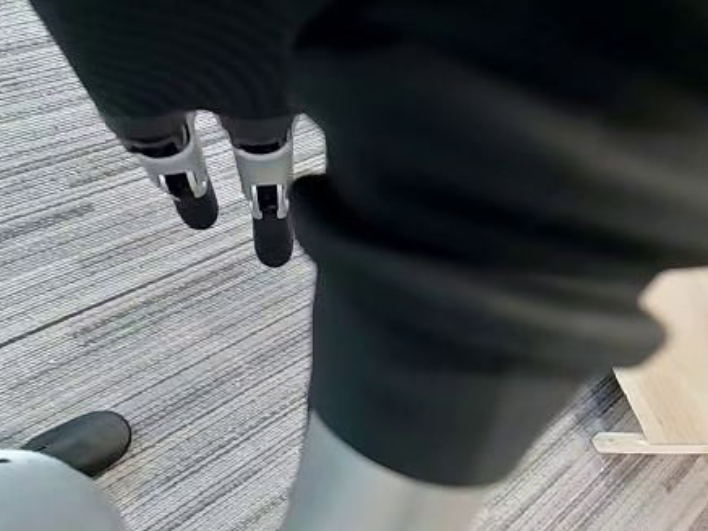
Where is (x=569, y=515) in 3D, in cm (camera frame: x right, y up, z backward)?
(34.8, -40.6, -80.1)

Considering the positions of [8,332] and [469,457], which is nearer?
[469,457]

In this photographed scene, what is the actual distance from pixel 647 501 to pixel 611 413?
0.167 meters

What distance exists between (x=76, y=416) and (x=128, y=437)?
6.7 cm

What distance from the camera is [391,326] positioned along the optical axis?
67 mm

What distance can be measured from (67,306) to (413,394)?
1.995 ft

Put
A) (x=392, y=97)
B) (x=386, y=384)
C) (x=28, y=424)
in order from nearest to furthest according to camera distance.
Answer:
(x=392, y=97) → (x=386, y=384) → (x=28, y=424)

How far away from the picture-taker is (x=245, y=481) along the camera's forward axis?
58.4 centimetres

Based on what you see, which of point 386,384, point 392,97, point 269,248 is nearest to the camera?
point 392,97

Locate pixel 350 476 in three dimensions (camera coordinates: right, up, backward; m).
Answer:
(-0.001, -0.040, -0.091)

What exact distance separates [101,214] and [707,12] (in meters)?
0.671

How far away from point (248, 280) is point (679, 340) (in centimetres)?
58.2

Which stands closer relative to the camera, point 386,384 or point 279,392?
point 386,384

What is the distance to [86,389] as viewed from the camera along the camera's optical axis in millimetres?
555

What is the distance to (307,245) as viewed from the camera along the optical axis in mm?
73

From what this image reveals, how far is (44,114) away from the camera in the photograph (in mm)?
630

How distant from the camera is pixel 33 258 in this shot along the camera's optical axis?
0.576 meters

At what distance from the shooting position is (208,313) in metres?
0.633

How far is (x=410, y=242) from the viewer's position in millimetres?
63

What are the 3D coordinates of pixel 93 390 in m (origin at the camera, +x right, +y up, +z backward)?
(-0.301, -0.144, -0.557)

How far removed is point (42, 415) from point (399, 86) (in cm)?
62.0

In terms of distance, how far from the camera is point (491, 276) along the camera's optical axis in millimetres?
62

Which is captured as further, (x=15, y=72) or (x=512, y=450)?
(x=15, y=72)
